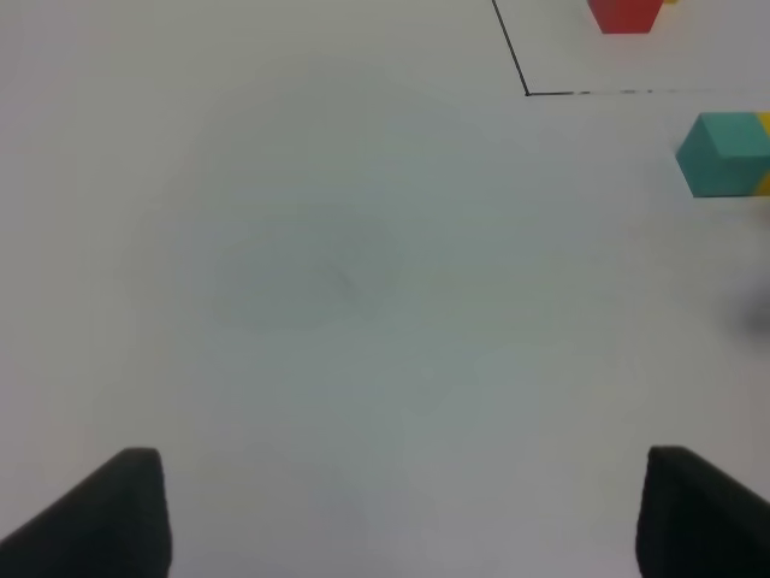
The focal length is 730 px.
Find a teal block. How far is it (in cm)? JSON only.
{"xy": [723, 157], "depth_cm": 44.2}
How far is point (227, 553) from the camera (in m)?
0.322
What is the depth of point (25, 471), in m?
0.338
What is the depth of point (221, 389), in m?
0.370
